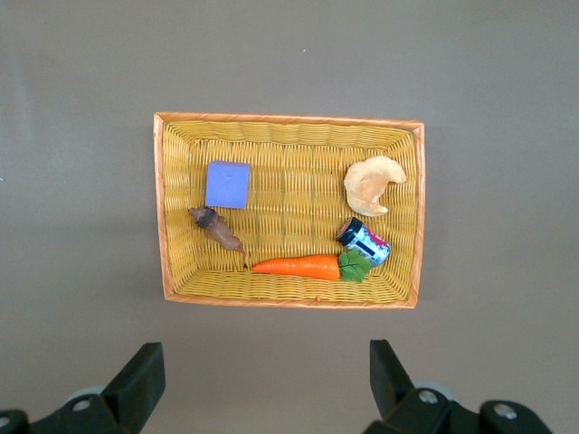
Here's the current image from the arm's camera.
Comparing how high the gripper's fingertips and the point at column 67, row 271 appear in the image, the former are lower.
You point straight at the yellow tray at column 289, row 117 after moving 1 centimeter right and 16 centimeters up.
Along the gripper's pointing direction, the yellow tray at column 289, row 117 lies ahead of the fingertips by 34 centimeters.
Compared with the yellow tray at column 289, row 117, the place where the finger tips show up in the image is lower.
